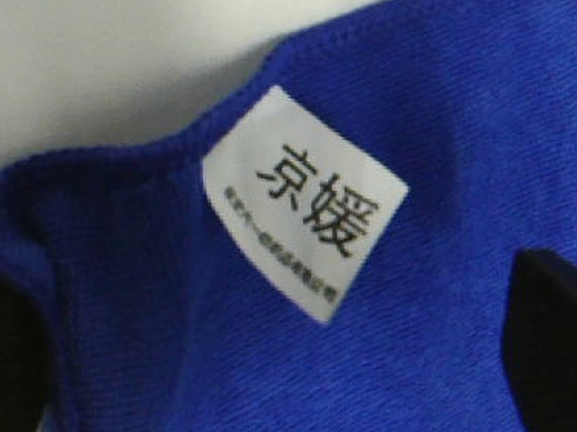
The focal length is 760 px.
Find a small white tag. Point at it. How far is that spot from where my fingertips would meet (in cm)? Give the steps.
Where the fingertips would meet: at (275, 308), depth ~ 12.1 cm
Small white tag: at (300, 197), depth ~ 13.1 cm
Forward = object depth - fingertip depth = 13.1 - 12.1 = 1.0 cm
Right of the fingertips ~ 0.4 cm
Down from the fingertips ~ -1.6 cm
Total distance = sqrt(forward**2 + right**2 + down**2) = sqrt(1.0**2 + 0.4**2 + (-1.6)**2) = 1.9 cm
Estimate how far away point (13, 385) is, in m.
0.104
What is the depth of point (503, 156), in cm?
15.4
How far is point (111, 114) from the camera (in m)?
0.130
